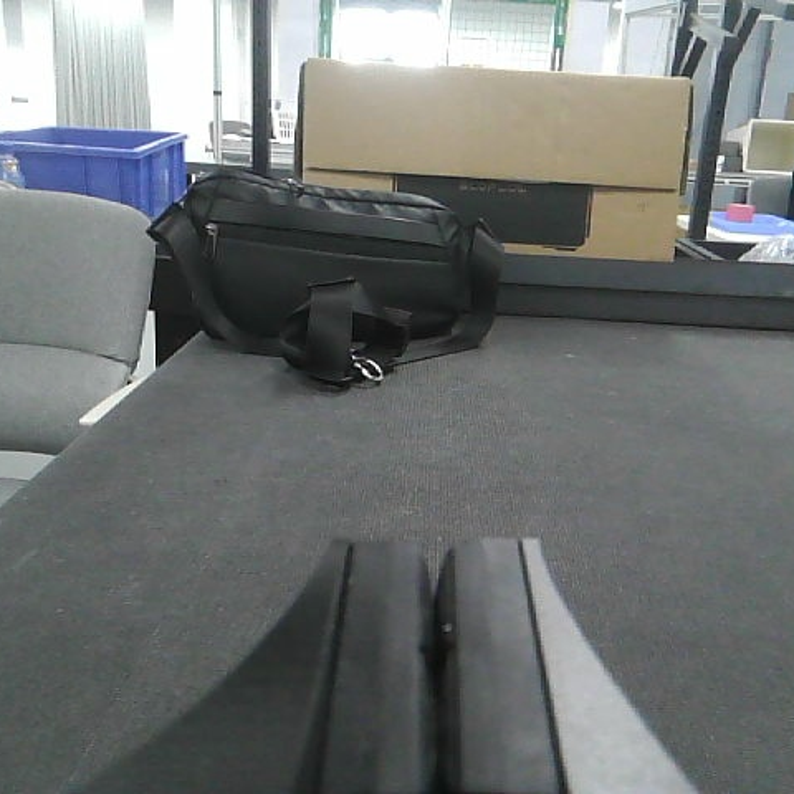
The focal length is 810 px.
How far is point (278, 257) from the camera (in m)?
0.82
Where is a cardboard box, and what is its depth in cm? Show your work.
Position in the image: (568, 161)
Opposite edges: (301, 150), (683, 170)
Size in the image = sqrt((683 - 301)^2 + (170 - 150)^2) = 383 px
Real size ≈ 45.0 cm
Depth = focal length * real size / size in the image = 810 * 45.0 / 383 = 95.2 cm
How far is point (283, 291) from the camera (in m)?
0.82
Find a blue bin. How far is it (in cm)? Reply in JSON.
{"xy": [128, 166], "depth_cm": 150.0}
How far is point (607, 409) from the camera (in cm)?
68.7
